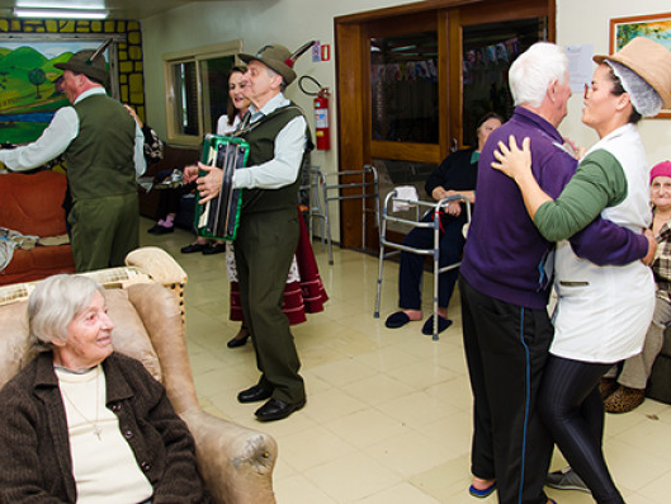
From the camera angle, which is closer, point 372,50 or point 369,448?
point 369,448

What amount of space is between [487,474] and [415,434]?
55 centimetres

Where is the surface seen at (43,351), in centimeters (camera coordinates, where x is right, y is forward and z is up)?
(-76, 194, -26)

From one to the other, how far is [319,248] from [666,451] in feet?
14.0

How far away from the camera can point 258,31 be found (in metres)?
7.61

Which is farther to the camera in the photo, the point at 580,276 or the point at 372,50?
the point at 372,50

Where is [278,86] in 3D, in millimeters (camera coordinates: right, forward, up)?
(-253, 3318, 732)

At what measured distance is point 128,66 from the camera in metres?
10.1

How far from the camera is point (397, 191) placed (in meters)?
4.86

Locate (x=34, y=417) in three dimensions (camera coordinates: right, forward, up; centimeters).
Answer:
(-73, 182, -40)

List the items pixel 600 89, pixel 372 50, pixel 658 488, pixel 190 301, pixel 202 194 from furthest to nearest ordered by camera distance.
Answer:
pixel 372 50
pixel 190 301
pixel 202 194
pixel 658 488
pixel 600 89

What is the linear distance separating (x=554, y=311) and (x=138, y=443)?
1276 millimetres

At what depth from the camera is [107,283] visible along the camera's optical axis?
7.88ft

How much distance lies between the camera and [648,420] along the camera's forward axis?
10.7ft

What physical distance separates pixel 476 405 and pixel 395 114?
4141 millimetres

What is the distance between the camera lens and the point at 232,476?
186 centimetres

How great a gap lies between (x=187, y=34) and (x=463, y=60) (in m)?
4.62

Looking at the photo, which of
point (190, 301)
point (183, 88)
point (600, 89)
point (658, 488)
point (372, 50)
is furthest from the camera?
point (183, 88)

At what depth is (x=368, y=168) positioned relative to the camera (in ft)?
21.1

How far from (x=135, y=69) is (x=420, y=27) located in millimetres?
5457

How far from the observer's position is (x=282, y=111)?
326 centimetres

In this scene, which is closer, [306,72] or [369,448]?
[369,448]

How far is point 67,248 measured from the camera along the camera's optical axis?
5491mm
